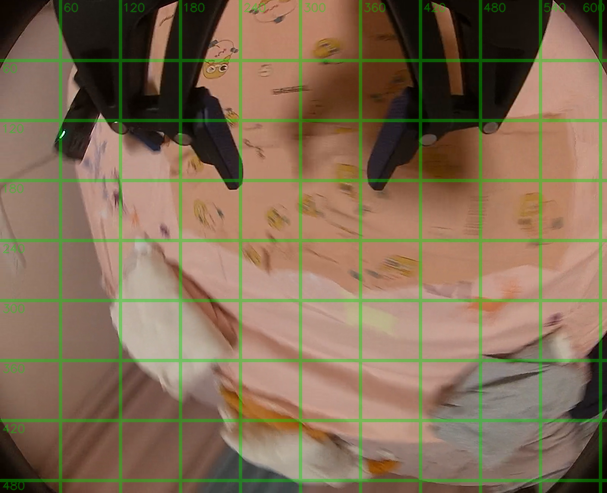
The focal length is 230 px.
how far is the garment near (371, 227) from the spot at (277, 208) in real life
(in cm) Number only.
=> 9.4
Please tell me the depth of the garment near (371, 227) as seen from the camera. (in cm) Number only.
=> 20.1
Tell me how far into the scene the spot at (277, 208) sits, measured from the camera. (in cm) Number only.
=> 23.3
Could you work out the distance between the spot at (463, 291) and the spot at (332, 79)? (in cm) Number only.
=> 22.6
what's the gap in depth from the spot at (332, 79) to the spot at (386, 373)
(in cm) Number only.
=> 16.0
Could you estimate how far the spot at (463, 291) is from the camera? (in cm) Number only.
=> 19.0
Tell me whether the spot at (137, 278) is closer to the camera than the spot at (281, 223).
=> no
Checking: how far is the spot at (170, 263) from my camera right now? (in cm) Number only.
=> 39.5
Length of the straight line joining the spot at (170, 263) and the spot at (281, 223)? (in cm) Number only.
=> 28.3
